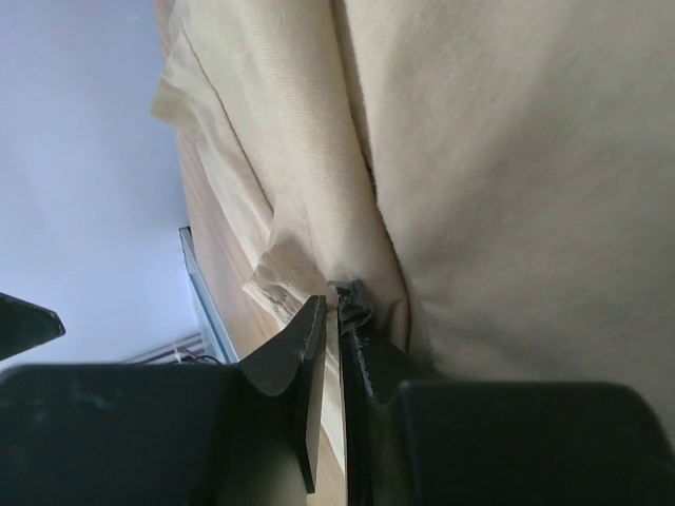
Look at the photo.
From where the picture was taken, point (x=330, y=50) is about 10.1 centimeters away.
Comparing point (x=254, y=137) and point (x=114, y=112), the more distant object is point (x=114, y=112).
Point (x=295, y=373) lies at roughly 7.7 centimeters from the camera.
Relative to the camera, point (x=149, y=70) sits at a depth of 40.1 centimeters.
